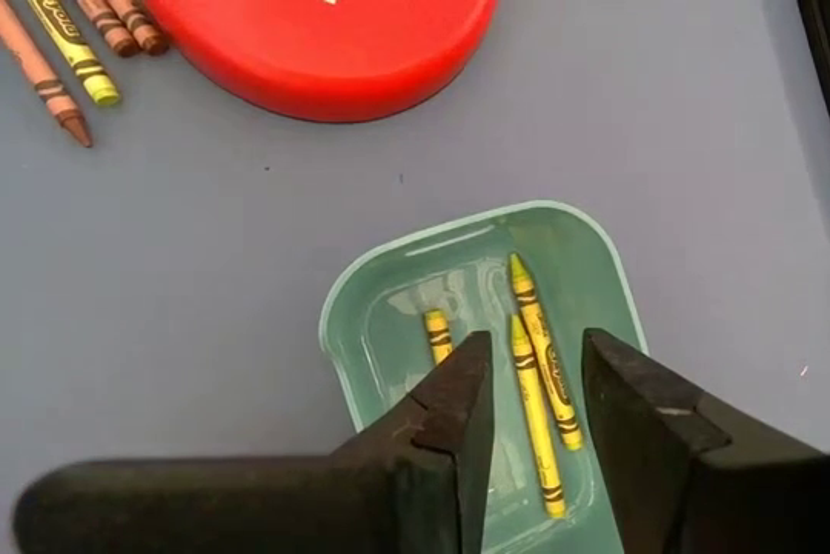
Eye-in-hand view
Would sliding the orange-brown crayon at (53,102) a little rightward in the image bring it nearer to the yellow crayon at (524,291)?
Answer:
yes
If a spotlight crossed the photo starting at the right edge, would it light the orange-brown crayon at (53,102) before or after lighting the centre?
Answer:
after
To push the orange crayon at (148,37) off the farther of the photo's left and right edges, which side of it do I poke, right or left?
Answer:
left
